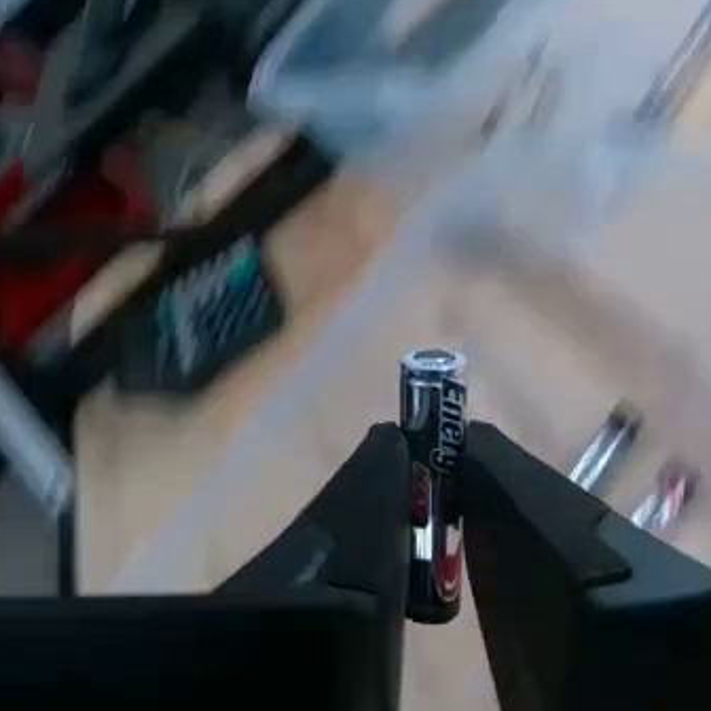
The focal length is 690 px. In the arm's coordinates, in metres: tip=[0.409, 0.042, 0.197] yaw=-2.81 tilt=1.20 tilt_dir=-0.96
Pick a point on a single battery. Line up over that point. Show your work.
Single battery: at (430, 443)
Going straight down, the gripper lands at: (441, 453)
Gap right in the picture ≈ 0.003 m
Gap up in the picture ≈ -0.004 m
Picture right, in the arm's axes = (cos(yaw), sin(yaw)) = (cos(-2.81), sin(-2.81)) = (-0.946, -0.326)
Picture up, in the arm's axes = (-sin(yaw), cos(yaw)) = (0.326, -0.946)
Move = gap right × picture right + gap up × picture up = 0.003 × (-0.946, -0.326) + (-0.004) × (0.326, -0.946) = (-0.004, 0.003) m
New position = tip + move = (0.409, 0.042) + (-0.004, 0.003) = (0.405, 0.045) m
Length of the move = √((-0.004)² + 0.003²) = 0.005 m
Lined up to begin with (within 0.02 m)? 0.005 < 0.02, so yes
